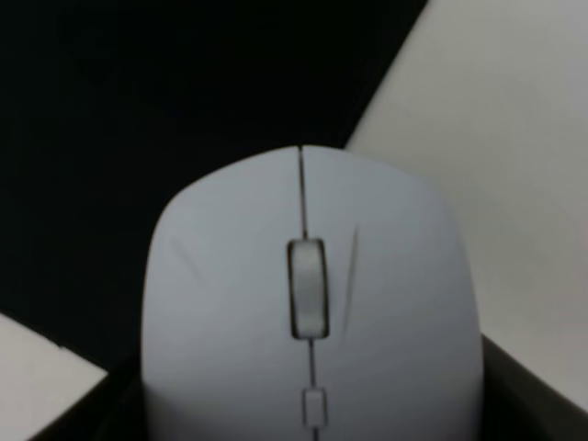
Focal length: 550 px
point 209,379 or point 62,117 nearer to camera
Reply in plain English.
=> Between point 209,379 and point 62,117, the one that comes first in depth is point 209,379.
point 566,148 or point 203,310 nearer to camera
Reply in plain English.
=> Between point 566,148 and point 203,310, the one that comes first in depth is point 203,310.
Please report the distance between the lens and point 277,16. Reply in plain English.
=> The z-distance from the camera to point 277,16 is 18.6 cm.
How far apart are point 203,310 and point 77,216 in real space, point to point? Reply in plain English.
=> As the crow flies, point 203,310 to point 77,216 is 12.4 cm.
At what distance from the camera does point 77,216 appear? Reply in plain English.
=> The camera sees point 77,216 at a depth of 20.1 cm.
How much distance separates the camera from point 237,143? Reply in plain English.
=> Point 237,143 appears at a camera distance of 19.2 cm.
